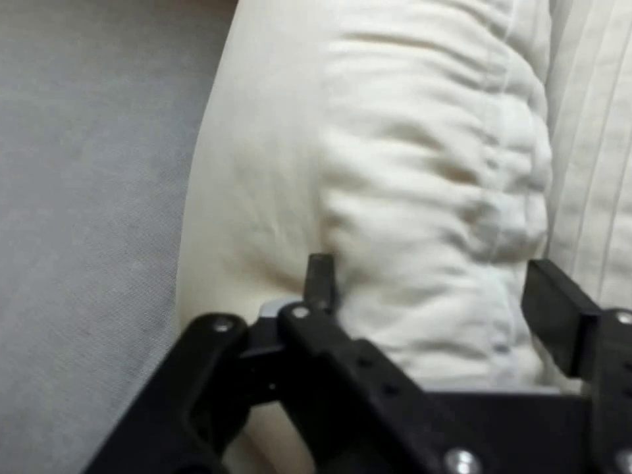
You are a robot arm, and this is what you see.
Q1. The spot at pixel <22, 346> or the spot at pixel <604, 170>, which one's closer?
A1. The spot at pixel <604, 170>.

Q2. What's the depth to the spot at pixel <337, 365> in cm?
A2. ~9.2 centimetres.

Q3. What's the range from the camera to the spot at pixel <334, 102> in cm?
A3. ~17.1 centimetres.

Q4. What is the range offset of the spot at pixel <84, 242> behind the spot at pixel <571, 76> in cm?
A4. ~20.9 centimetres.

